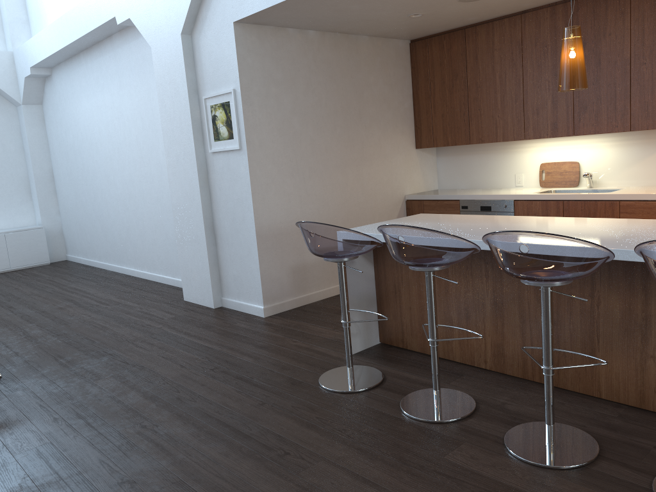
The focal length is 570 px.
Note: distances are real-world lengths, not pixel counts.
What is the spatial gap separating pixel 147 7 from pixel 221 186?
1.91 m

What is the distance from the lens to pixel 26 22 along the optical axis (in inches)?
350

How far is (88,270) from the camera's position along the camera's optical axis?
8267 millimetres

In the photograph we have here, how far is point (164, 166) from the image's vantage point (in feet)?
21.0

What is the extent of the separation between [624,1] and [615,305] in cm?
296

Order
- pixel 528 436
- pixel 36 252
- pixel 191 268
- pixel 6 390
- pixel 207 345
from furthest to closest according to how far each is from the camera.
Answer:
1. pixel 36 252
2. pixel 191 268
3. pixel 207 345
4. pixel 6 390
5. pixel 528 436

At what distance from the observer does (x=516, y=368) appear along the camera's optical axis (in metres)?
3.29

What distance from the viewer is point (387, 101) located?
19.5 ft

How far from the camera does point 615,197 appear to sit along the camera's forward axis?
4.59 meters

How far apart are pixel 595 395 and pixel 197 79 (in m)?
4.11

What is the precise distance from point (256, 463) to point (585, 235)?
6.43ft

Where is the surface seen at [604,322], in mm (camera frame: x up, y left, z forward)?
(-386, -1395, 2866)

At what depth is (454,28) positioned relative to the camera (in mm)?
5683

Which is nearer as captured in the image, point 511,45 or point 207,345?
point 207,345

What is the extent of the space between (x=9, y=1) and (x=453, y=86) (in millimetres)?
7147

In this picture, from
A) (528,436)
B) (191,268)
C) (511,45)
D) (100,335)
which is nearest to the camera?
(528,436)

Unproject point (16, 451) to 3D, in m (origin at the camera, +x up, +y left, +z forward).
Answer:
(-1.06, 1.61, 2.94)

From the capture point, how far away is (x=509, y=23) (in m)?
5.24

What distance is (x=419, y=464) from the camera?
250 centimetres

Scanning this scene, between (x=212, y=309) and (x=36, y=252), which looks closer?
(x=212, y=309)

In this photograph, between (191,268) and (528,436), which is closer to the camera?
(528,436)

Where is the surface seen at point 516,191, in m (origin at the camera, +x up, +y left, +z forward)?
(0.52, -1.82, 5.48)

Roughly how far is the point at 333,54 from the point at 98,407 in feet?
12.2
